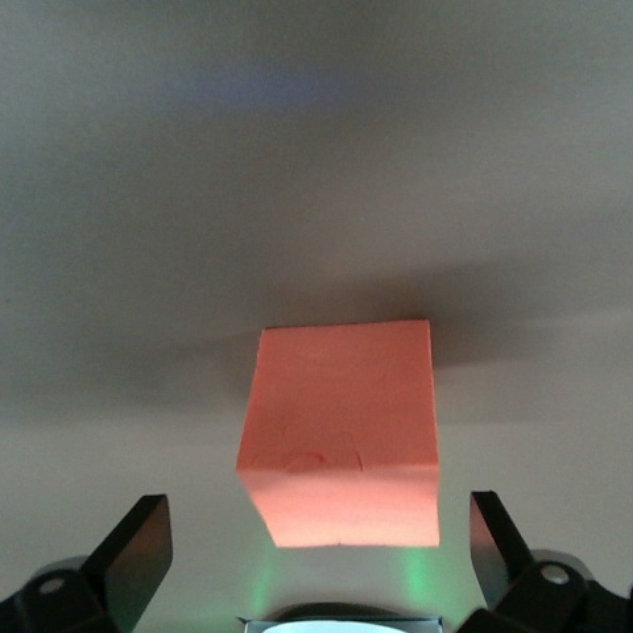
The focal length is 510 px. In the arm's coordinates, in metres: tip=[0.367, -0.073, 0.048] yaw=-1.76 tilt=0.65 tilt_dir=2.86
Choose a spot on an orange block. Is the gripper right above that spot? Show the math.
Orange block: pixel (339, 467)
Where the gripper would land: (322, 497)
Offset right in the image: about 0.006 m
Offset up in the image: about 0.016 m
Image right, in the arm's axes = (cos(yaw), sin(yaw)) = (cos(-1.76), sin(-1.76)) = (-0.188, -0.982)
Image up, in the arm's axes = (-sin(yaw), cos(yaw)) = (0.982, -0.188)
Move = offset right * image right + offset up * image up = 0.006 * (-0.188, -0.982) + 0.016 * (0.982, -0.188) = (0.015, -0.009) m
Goal = tip + move = (0.367, -0.073) + (0.015, -0.009) = (0.382, -0.082) m
Distance to move = sqrt(0.015^2 + (-0.009)^2) = 0.017 m
Lined up (within 0.02 m)? 0.017 < 0.02, so yes
